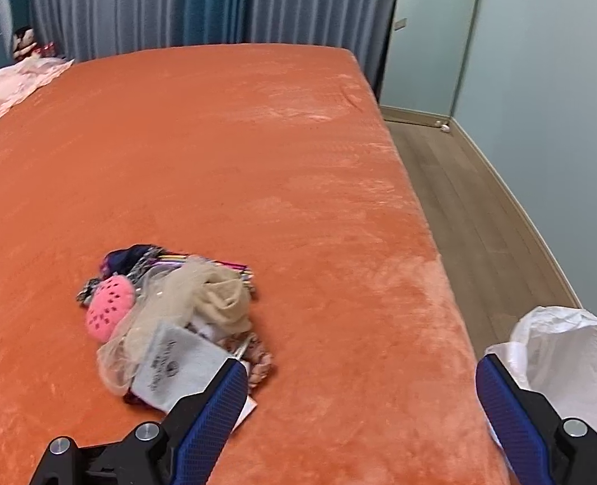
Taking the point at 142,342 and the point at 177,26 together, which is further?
the point at 177,26

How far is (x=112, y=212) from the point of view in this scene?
0.51 meters

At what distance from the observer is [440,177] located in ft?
5.11

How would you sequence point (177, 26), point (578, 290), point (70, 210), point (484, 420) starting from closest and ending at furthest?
point (484, 420) → point (70, 210) → point (578, 290) → point (177, 26)

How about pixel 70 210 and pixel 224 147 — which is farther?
pixel 224 147

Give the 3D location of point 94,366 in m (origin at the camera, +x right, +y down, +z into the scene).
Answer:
(-0.236, 0.131, 0.321)

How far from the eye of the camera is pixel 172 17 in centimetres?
160.5

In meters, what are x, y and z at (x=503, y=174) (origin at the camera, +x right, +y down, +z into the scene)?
(0.986, -0.354, 1.451)

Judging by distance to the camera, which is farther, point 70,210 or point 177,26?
point 177,26

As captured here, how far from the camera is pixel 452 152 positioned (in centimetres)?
176.2

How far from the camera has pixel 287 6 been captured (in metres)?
1.62

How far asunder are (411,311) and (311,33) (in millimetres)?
1859

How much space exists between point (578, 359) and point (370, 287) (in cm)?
34.7

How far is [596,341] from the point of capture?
0.34m

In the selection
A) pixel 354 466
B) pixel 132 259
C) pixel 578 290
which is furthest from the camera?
pixel 578 290

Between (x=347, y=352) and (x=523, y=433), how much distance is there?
29.1cm

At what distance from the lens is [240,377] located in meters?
0.11

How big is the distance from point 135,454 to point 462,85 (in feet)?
7.54

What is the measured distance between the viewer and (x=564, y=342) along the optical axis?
36.0cm

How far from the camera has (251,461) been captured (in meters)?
0.26

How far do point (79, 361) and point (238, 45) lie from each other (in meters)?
1.42

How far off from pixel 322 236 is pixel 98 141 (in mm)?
602

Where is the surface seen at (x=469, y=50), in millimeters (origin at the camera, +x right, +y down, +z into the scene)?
(991, -1218, 1697)
